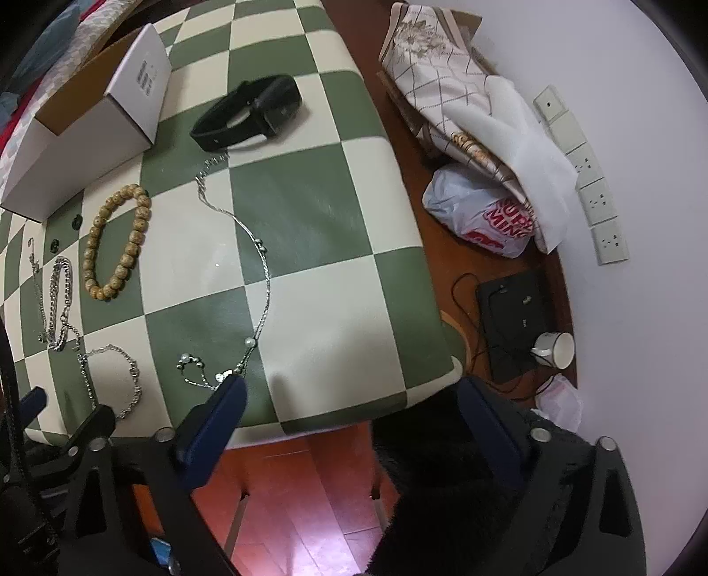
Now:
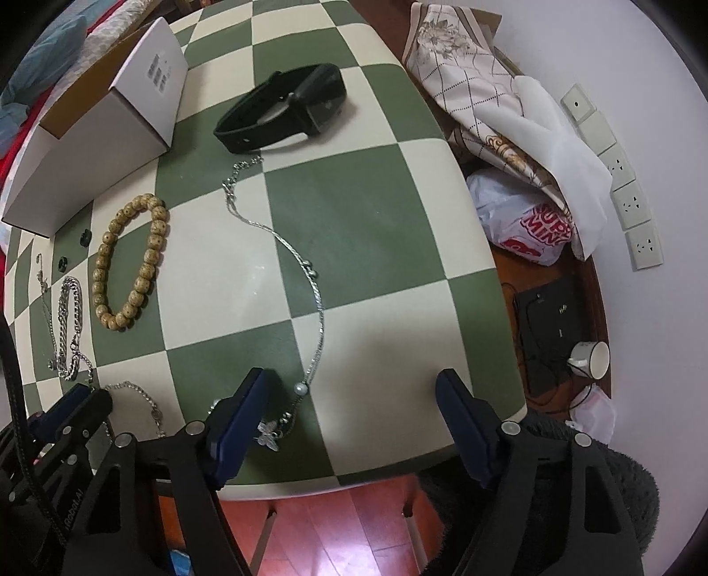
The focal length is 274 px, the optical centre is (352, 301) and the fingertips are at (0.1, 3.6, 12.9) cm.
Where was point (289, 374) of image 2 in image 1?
[242, 331]
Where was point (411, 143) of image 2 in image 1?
[352, 142]
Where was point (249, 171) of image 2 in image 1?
[218, 166]
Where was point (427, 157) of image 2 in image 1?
[366, 154]
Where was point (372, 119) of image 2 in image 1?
[322, 121]
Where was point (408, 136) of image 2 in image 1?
[351, 136]
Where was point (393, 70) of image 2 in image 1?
[349, 76]
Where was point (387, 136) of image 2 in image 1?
[333, 136]
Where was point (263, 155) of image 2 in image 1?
[230, 153]
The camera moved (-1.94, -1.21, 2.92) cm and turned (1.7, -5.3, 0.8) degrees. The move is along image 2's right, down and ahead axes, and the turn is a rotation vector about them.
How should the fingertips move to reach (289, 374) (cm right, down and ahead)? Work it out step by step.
In image 1: (242, 331)
Lens distortion: small
Without the rotation = (242, 331) rotated by (-1.7, 5.3, -0.8) degrees = (271, 339)
Shift in y = 339 - 374 = -35 px
Pixels from centre = 339 - 301 = 38 px
Depth = (focal length * move down - pixels from centre * move ahead) / shift = (274 * (-1.21) - 38 * 2.92) / (-35) = (-331.54 - 110.96) / (-35) = -442.5 / (-35) = 12.6 cm
Right of the camera: about -3.0 cm
Down from the camera: about 3.6 cm
From the fingertips = (right, down, depth) - fingertips = (-3.0, 3.6, 12.6) - (0.1, 3.6, 12.9) = (-3.1, 0.0, -0.3) cm
Between the fingers? maybe
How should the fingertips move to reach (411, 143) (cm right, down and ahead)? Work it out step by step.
In image 1: (352, 142)
Lens distortion: too large to triangulate
Depth: about 13.6 cm
Right of the camera: about 3.4 cm
Down from the camera: about -9.0 cm
From the fingertips = (right, down, depth) - fingertips = (3.4, -9.0, 13.6) - (0.1, 3.6, 12.9) = (3.3, -12.6, 0.7) cm
Between the fingers? no
